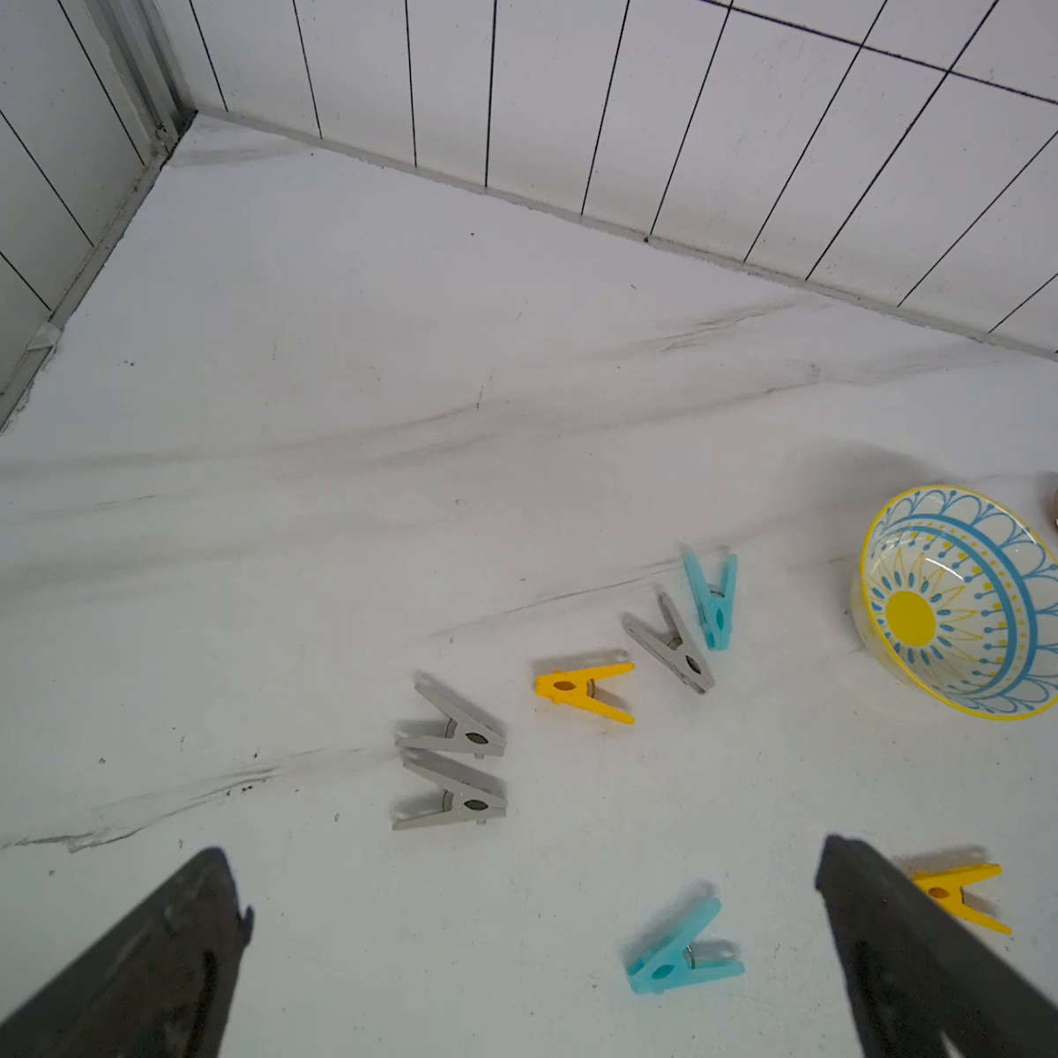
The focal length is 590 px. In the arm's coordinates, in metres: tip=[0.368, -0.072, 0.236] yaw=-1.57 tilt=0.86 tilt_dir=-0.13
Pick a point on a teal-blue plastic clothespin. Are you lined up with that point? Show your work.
Teal-blue plastic clothespin: at (666, 967)
Spot straight below the gripper: (452, 810)
Gap right in the image ≈ 0.104 m
Gap up in the image ≈ -0.066 m
Image right, in the arm's axes = (cos(yaw), sin(yaw)) = (cos(-1.57), sin(-1.57)) = (0.001, -1.000)
Image up, in the arm's axes = (-sin(yaw), cos(yaw)) = (1.000, 0.001)
Move = gap right × image right + gap up × image up = 0.104 × (0.001, -1.000) + (-0.066) × (1.000, 0.001) = (-0.066, -0.104) m
New position = tip + move = (0.368, -0.072) + (-0.066, -0.104) = (0.302, -0.176) m
Distance to move = √((-0.066)² + (-0.104)²) = 0.123 m
Lined up (within 0.02 m)? 0.123 ≥ 0.02, so no
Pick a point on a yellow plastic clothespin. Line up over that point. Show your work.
Yellow plastic clothespin: at (566, 689)
Spot straight below the gripper: (452, 810)
Gap right in the image ≈ 0.060 m
Gap up in the image ≈ 0.056 m
Image right, in the arm's axes = (cos(yaw), sin(yaw)) = (cos(-1.57), sin(-1.57)) = (0.001, -1.000)
Image up, in the arm's axes = (-sin(yaw), cos(yaw)) = (1.000, 0.001)
Move = gap right × image right + gap up × image up = 0.060 × (0.001, -1.000) + 0.056 × (1.000, 0.001) = (0.056, -0.060) m
New position = tip + move = (0.368, -0.072) + (0.056, -0.060) = (0.424, -0.132) m
Distance to move = √(0.056² + (-0.060)²) = 0.082 m
Lined up before the move (within 0.02 m)? 0.082 ≥ 0.02, so no
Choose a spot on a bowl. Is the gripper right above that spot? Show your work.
Bowl: at (965, 614)
Spot straight below the gripper: (452, 810)
Gap right in the image ≈ 0.302 m
Gap up in the image ≈ 0.098 m
Image right, in the arm's axes = (cos(yaw), sin(yaw)) = (cos(-1.57), sin(-1.57)) = (0.001, -1.000)
Image up, in the arm's axes = (-sin(yaw), cos(yaw)) = (1.000, 0.001)
Move = gap right × image right + gap up × image up = 0.302 × (0.001, -1.000) + 0.098 × (1.000, 0.001) = (0.098, -0.302) m
New position = tip + move = (0.368, -0.072) + (0.098, -0.302) = (0.466, -0.374) m
Distance to move = √(0.098² + (-0.302)²) = 0.318 m
Lined up (within 0.02 m)? 0.318 ≥ 0.02, so no
